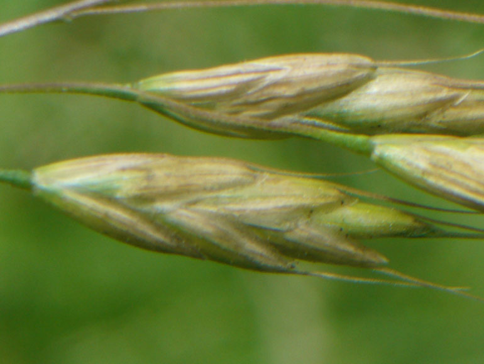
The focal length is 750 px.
(1) To pick up the straw-colored seed husk seen at 221,211, how wide is it across, in millimeters? Just the number.
Solution: 4
(2) How far is the straw-colored seed husk seen at 221,211 from me, looking through this camera, in millimeters? Just the number.
Solution: 30
(3) How long is it, the straw-colored seed husk seen at 221,211, in millimeters? Just the number.
Solution: 16
